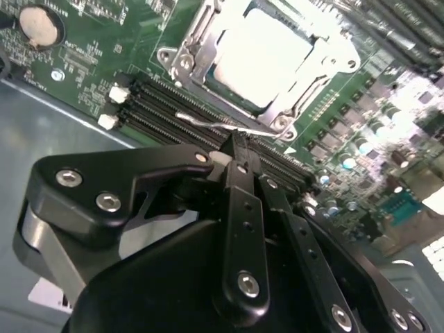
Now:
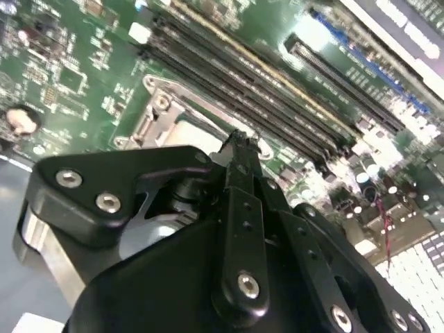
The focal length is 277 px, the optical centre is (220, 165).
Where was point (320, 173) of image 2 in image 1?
[428, 78]
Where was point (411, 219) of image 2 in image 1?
out of view
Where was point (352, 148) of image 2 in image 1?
out of view
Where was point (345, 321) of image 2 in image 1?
on the gripper
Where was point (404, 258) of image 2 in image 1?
out of view
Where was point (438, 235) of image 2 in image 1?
out of view
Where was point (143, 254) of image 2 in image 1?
on the gripper
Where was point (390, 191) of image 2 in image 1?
out of view
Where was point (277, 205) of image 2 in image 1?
on the gripper
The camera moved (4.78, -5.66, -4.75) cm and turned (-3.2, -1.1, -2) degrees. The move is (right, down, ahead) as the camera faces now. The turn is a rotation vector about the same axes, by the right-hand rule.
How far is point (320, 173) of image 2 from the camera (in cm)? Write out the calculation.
Match in image 1: (428, 78)
Lens distortion: small
With the camera's turn undone = (428, 78) rotated by (3.2, 1.1, 2) degrees = (444, 67)
Disparity in x = 444 - 320 = 124 px
Pixels from centre = 444 - 220 = 224 px
Depth = (focal length · move right - pixels from centre · move ahead) / disparity = (277 · 4.78 - 224 · (-4.75)) / 124 = (1324.06 - (-1064)) / 124 = 2388.06 / 124 = 19.3 cm
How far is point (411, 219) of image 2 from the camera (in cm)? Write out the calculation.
Match in image 1: out of view, so can't triangulate
Estimated depth ≈ 20.1 cm
